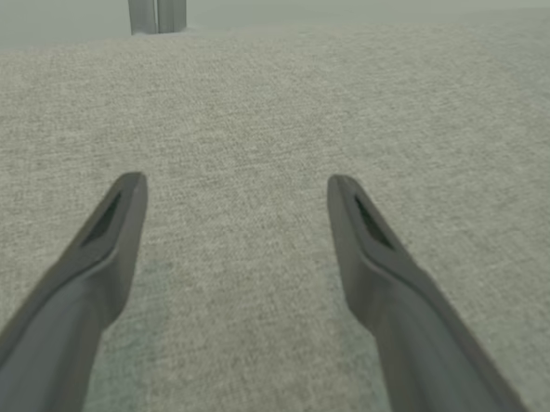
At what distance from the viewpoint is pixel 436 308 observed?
72 mm

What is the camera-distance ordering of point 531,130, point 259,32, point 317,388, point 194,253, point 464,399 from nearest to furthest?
point 464,399, point 317,388, point 194,253, point 531,130, point 259,32

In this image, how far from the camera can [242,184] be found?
14.3 centimetres

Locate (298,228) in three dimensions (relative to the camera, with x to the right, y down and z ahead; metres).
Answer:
(0.007, 0.006, 0.131)

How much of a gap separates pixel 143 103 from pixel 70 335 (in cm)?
12.5

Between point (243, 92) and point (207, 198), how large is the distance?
0.072 meters

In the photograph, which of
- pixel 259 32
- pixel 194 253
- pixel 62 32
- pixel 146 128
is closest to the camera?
pixel 194 253

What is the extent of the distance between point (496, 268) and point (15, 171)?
0.144 metres

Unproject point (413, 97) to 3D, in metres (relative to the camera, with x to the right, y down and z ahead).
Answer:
(0.059, -0.047, 0.198)

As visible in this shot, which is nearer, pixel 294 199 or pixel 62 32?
pixel 294 199

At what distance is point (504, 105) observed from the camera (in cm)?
19.9

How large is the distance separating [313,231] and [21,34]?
509mm

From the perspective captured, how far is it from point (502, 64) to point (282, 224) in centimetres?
17.2

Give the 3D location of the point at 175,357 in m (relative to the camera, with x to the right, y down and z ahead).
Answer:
(-0.022, 0.033, 0.099)

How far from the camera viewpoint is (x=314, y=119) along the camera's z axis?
177mm

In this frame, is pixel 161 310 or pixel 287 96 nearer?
pixel 161 310

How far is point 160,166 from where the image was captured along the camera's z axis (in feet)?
0.476

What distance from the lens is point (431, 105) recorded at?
19.3 centimetres

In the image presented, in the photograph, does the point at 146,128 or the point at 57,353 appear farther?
the point at 146,128

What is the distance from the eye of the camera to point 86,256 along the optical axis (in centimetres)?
7.8

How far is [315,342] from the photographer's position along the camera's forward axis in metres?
0.106

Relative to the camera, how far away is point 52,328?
0.219 feet

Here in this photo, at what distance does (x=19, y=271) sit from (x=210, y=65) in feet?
0.454
